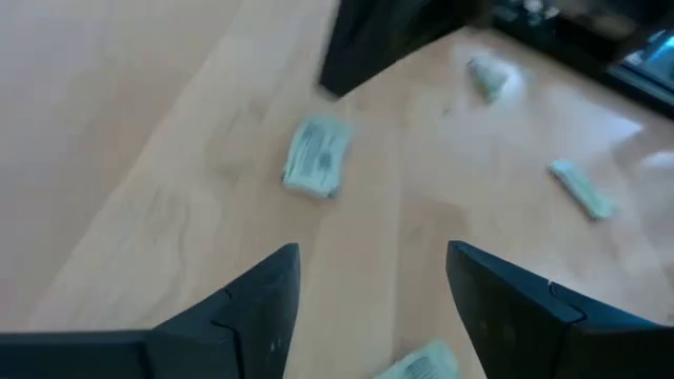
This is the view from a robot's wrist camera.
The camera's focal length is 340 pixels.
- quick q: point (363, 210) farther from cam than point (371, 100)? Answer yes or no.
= No
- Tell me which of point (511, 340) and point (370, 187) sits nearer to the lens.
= point (511, 340)
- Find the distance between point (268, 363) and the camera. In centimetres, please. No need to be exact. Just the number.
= 7
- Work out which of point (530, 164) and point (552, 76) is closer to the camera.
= point (530, 164)
